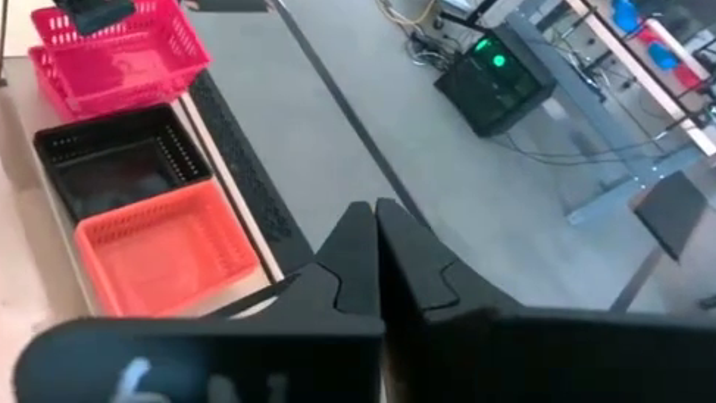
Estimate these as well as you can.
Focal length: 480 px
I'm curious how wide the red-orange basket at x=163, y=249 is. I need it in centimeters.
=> 15.9 cm
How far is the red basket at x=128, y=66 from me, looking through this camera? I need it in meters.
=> 0.617 m
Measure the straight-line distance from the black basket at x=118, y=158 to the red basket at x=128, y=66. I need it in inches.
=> 5.0 in
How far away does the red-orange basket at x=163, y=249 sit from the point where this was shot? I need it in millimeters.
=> 526 mm
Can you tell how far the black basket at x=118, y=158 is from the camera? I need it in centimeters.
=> 56.9 cm
